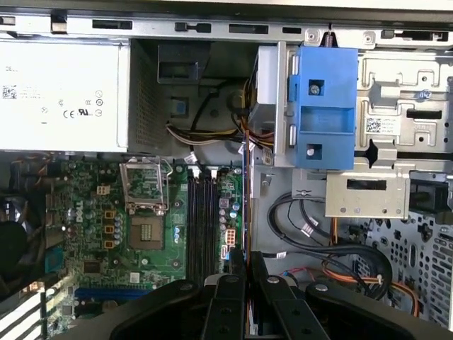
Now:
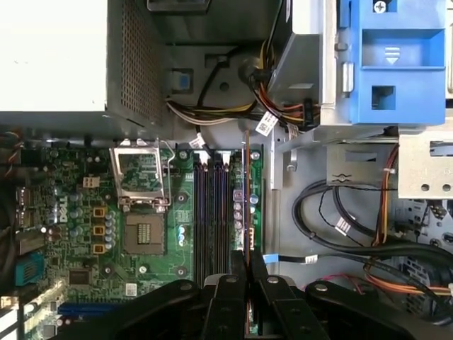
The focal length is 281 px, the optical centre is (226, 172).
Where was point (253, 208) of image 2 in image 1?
[235, 214]
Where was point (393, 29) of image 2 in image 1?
[322, 106]
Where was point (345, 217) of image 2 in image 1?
[308, 222]
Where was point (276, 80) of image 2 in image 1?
[252, 118]
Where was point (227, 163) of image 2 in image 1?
[215, 177]
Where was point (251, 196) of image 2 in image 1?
[234, 204]
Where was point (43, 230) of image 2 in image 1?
[63, 228]
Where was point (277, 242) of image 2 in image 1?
[254, 241]
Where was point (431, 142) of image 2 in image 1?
[348, 180]
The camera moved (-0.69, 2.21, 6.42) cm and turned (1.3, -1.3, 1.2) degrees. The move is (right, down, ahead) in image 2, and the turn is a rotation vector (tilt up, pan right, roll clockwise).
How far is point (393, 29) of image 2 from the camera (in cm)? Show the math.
Match in image 1: (322, 106)
Lens distortion: small
With the camera's turn undone = (322, 106) rotated by (-1.3, 1.3, -1.2) degrees = (327, 110)
Disparity in y = 110 - 29 = 81 px
Pixels from centre = 110 - 172 = -62 px
Depth = (focal length · move down - pixels from centre · move ahead) / disparity = (281 · 2.21 - (-62) · 6.42) / 81 = (621.01 - (-398.04)) / 81 = 1019.05 / 81 = 12.6 cm
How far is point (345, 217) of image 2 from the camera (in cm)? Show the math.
Match in image 1: (308, 222)
Lens distortion: small
With the camera's turn undone = (308, 222) rotated by (-1.3, 1.3, -1.2) degrees = (316, 227)
Disparity in x = 316 - 345 = -29 px
Pixels from centre = 316 - 226 = 90 px
Depth = (focal length · move right - pixels from centre · move ahead) / disparity = (281 · (-0.69) - 90 · 6.42) / (-29) = (-193.89 - 577.8) / (-29) = -771.69 / (-29) = 26.6 cm
